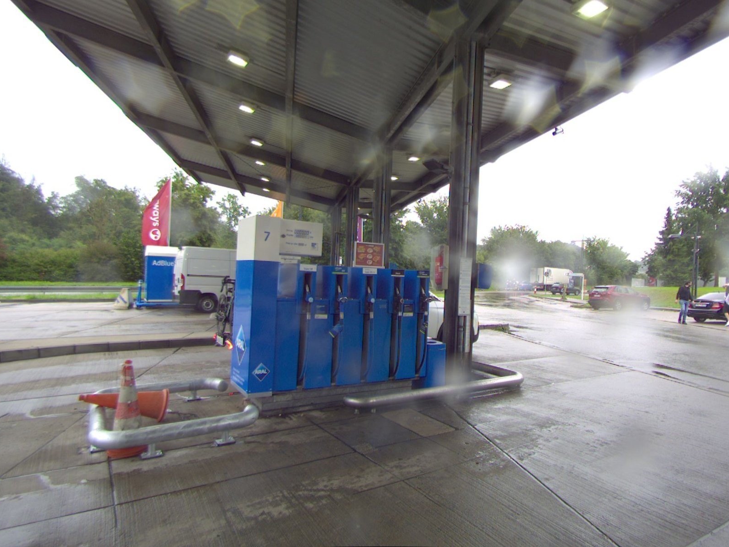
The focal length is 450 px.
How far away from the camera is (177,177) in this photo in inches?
1727

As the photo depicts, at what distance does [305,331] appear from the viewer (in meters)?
4.95

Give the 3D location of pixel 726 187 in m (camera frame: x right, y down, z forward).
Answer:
(35.50, -8.11, 42.57)

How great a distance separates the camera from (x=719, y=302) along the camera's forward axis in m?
18.8

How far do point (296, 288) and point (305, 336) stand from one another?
52 cm

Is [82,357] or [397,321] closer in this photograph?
[397,321]

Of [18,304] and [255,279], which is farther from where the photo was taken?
[18,304]

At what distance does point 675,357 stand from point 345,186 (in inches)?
494

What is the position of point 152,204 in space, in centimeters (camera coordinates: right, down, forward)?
(-1216, -379, 2633)

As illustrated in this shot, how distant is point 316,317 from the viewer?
502cm

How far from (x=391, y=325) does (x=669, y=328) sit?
18923 millimetres

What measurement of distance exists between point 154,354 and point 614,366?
314 inches

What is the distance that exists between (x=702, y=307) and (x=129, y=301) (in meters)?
25.1

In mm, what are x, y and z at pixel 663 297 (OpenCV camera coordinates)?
(24922, 1924, 36396)

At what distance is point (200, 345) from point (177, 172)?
130ft

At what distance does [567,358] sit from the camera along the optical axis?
26.4 feet

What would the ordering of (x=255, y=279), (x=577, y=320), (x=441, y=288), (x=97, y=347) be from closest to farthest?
(x=255, y=279)
(x=441, y=288)
(x=97, y=347)
(x=577, y=320)

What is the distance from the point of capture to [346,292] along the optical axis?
5485 mm

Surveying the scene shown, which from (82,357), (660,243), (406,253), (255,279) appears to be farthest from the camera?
(406,253)

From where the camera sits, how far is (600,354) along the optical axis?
8913mm

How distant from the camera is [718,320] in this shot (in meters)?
19.1

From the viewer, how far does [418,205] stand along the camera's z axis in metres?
64.5

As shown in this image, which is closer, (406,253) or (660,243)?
(660,243)
